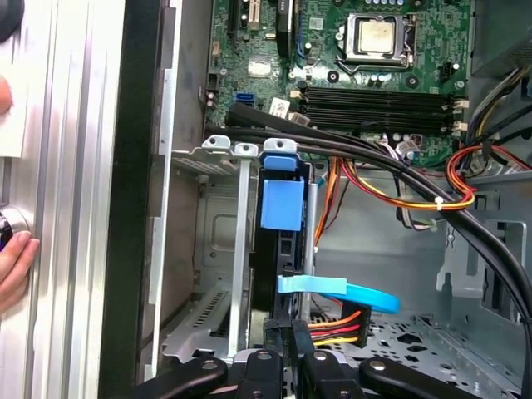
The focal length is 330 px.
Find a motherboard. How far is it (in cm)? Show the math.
Pixel: (374, 70)
Endpoints: (208, 70), (466, 84)
Size in the image = sqrt((466 - 208)^2 + (84 - 70)^2) = 258 px
Actual size ≈ 24.4 cm
Distance = focal length * actual size / size in the image = 330 * 24.4 / 258 = 31.2 cm
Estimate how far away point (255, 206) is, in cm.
18.2
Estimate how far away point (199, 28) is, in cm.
28.3
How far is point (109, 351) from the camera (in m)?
0.16
